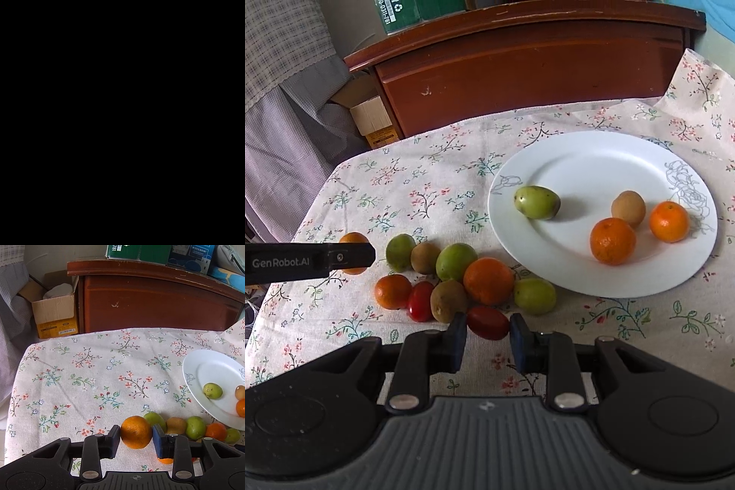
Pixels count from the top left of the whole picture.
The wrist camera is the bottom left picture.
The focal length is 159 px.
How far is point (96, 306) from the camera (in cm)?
28.6
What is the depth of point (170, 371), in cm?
29.2
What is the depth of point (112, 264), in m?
0.213
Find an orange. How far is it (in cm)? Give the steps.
Location: (136, 432)
Edges: (135, 415), (136, 449)
Size in the image = √((136 - 135)² + (449 - 415)²) = 34 px
True size ≈ 3.2 cm
Distance = focal length · true size / size in the image = 159 · 3.2 / 34 = 15.0 cm
